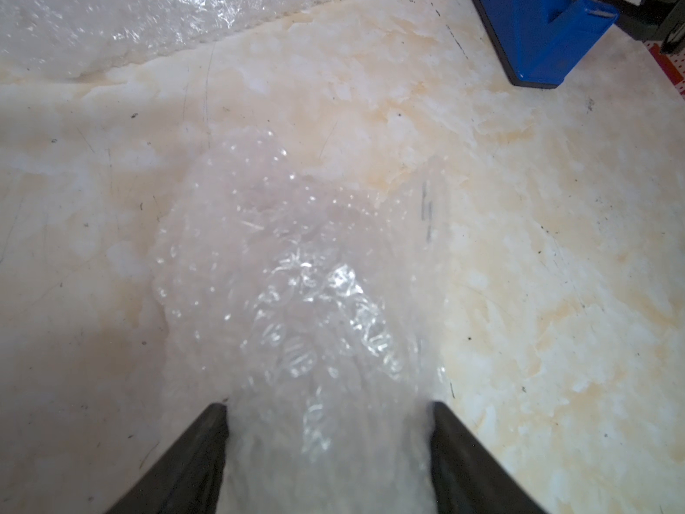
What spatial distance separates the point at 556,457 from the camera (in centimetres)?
18.7

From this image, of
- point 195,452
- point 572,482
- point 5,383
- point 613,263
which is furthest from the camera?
point 613,263

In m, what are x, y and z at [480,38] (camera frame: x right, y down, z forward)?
(0.138, -0.207, 0.303)

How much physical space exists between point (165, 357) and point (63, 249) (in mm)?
69

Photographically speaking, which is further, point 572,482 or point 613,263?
point 613,263

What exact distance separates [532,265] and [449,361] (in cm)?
10.5

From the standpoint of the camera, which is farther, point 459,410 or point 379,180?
point 379,180

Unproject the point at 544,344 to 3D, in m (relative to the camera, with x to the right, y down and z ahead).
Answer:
(0.137, 0.055, 0.210)

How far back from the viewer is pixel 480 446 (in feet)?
0.249

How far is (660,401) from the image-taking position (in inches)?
9.05

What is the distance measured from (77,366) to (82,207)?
7.2 centimetres

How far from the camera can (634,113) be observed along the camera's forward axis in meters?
0.360

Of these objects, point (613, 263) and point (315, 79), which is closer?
point (315, 79)

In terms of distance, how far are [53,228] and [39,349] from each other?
53 mm

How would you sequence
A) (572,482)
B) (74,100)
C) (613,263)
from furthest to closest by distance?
(613,263), (572,482), (74,100)

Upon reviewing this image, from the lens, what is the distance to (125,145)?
153 mm

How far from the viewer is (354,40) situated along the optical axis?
240 millimetres

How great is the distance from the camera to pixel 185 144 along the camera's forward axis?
16.5 cm

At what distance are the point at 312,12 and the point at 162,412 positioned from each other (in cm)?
27.9

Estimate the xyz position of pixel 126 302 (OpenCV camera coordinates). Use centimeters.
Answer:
(-10.3, 2.0, 13.3)

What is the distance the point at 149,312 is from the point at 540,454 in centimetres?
23.2

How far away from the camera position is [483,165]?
0.244m

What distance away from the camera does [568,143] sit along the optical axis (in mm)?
295
